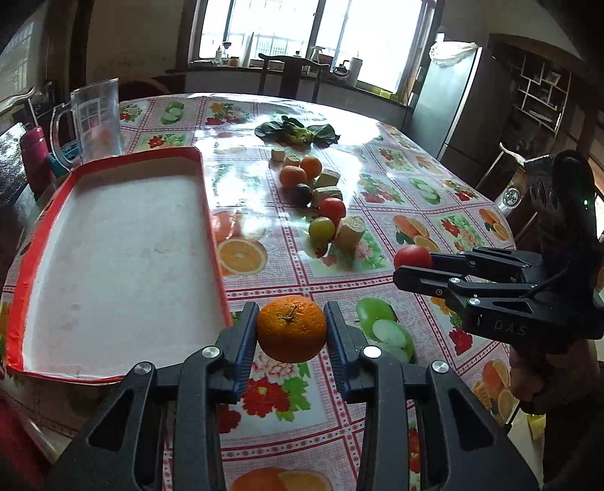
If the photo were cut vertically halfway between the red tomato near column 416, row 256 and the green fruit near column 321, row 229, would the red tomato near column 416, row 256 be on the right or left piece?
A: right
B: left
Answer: A
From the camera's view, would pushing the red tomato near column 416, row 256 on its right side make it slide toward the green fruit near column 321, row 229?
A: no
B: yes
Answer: B
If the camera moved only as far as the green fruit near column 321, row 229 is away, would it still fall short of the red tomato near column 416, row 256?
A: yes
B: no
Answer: B
